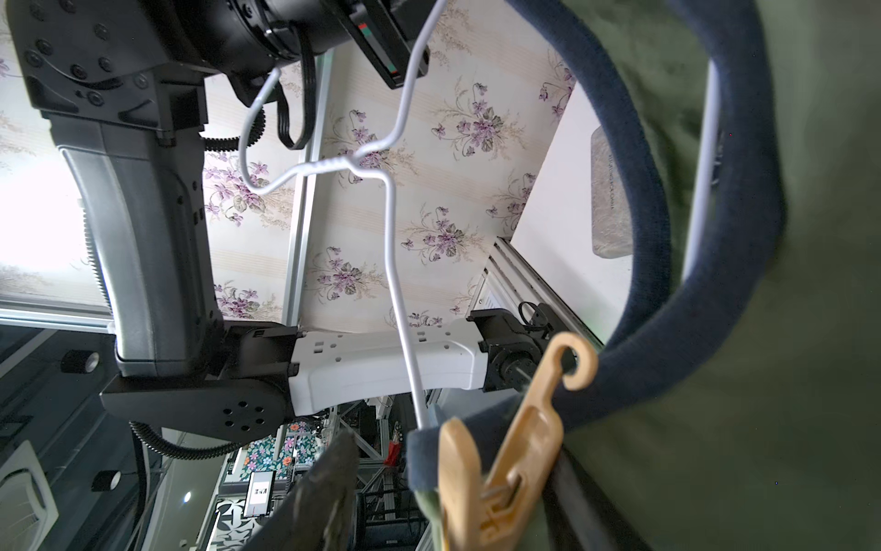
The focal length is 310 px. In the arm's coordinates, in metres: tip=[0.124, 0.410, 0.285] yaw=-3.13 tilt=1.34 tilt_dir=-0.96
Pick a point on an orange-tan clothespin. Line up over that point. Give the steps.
Orange-tan clothespin: pixel (482, 525)
Spot straight below the gripper: (872, 450)
Gap right in the picture ≈ 0.024 m (measured in the arm's xy plane; from this camera angle, the point appears left of the landing spot)
Gap up in the picture ≈ -0.013 m
Picture right, in the arm's axes = (cos(yaw), sin(yaw)) = (cos(-3.13), sin(-3.13)) = (-1.000, -0.012)
Picture up, in the arm's axes = (-sin(yaw), cos(yaw)) = (0.012, -1.000)
Move = gap right × picture right + gap up × picture up = 0.024 × (-1.000, -0.012) + (-0.013) × (0.012, -1.000) = (-0.024, 0.013) m
Target = tip + move = (0.124, 0.410) + (-0.024, 0.013) = (0.100, 0.423) m
Distance to move = √((-0.024)² + 0.013²) = 0.027 m
Already lined up (within 0.02 m)? 0.027 ≥ 0.02, so no
